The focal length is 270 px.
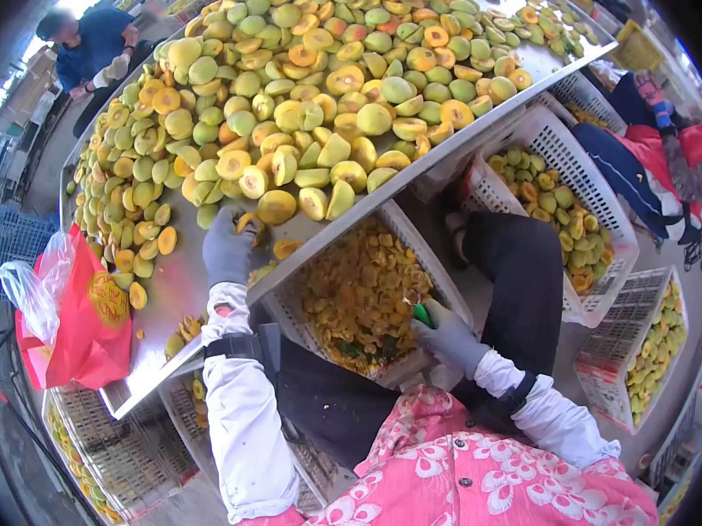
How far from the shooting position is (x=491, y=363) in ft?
1.02

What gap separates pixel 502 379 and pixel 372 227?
1.720 feet

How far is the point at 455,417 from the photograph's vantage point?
1.177 feet

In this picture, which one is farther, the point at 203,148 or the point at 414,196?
the point at 414,196

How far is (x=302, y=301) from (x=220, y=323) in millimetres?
439

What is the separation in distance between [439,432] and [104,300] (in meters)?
0.67

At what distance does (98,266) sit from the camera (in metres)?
0.41

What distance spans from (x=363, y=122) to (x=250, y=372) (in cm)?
41.4

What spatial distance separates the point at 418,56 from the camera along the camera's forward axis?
41.8cm

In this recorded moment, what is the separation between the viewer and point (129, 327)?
46.4 centimetres

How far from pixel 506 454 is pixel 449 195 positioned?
0.71 m

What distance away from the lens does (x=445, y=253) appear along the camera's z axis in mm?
702

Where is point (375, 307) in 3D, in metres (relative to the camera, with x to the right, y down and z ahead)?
(0.058, 0.102, 0.621)

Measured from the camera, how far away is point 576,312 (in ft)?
1.61

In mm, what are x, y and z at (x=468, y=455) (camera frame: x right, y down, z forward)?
(146, 228, 241)

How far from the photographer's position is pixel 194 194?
425mm

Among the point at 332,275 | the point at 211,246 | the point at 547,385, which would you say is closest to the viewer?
the point at 547,385

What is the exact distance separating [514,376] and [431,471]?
0.16 meters

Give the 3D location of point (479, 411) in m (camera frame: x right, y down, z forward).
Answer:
(0.205, 0.230, 0.344)

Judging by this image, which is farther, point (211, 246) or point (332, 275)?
point (332, 275)

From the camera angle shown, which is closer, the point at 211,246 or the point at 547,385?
the point at 547,385

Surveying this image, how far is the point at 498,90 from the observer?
1.310 ft

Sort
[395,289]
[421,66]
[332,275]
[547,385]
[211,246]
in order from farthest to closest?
[332,275], [395,289], [421,66], [211,246], [547,385]
